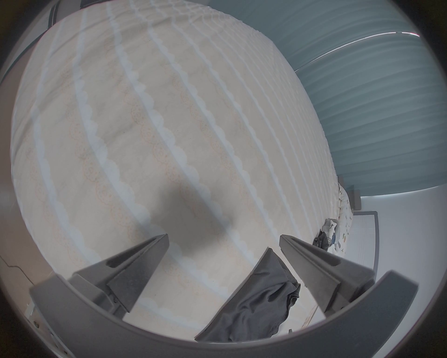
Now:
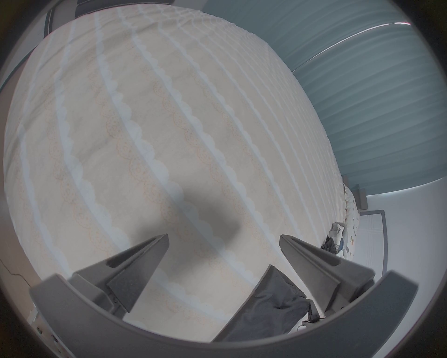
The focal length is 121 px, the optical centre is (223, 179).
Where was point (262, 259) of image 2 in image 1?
[261, 240]
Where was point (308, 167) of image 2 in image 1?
[304, 163]
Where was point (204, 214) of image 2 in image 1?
[215, 195]
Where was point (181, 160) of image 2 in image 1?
[197, 148]
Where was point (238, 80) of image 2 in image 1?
[245, 79]
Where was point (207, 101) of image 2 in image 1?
[218, 97]
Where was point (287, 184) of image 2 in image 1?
[285, 177]
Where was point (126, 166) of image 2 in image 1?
[149, 149]
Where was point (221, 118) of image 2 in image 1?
[230, 113]
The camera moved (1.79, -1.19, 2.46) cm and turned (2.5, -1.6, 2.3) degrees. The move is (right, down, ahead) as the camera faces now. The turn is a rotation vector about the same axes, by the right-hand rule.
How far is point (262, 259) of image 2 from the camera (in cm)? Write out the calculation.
Same point in image 1: (261, 240)
Lens distortion: too large to triangulate
Estimated depth ≈ 17.9 cm
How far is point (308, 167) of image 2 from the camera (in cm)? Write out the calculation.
Same point in image 1: (304, 163)
Lens distortion: too large to triangulate
Estimated depth ≈ 34.6 cm
